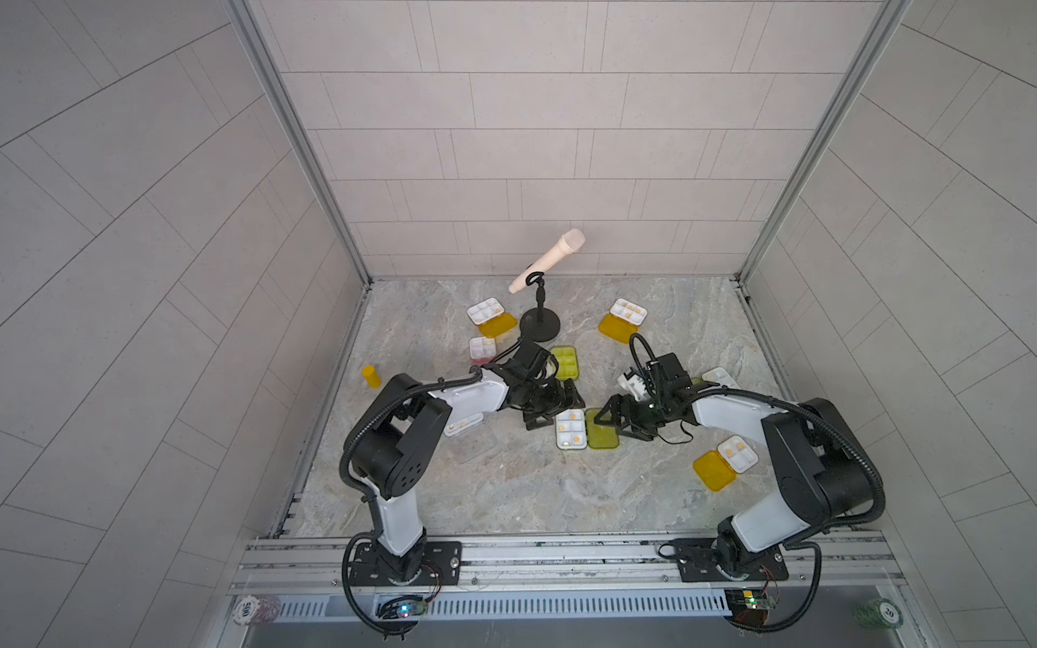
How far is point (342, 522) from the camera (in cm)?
78.1
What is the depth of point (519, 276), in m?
0.962
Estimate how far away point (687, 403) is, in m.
0.682
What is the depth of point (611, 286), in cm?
121.6
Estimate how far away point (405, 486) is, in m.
0.499
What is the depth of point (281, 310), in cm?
88.3
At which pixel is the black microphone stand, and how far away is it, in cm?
(540, 324), 109.9 cm
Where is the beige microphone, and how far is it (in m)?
(574, 240), 0.873 m
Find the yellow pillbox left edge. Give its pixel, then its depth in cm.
(375, 376), 98.7 cm
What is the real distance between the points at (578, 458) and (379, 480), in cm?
50.5
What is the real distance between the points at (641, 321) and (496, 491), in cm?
58.5
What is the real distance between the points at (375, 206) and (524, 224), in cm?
40.7
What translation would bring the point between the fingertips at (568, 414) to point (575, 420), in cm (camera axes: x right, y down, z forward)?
1.7, 2.1, 2.9
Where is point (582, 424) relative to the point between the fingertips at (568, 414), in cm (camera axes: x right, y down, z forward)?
3.2, 2.7, 1.6
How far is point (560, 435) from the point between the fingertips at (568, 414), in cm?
5.2
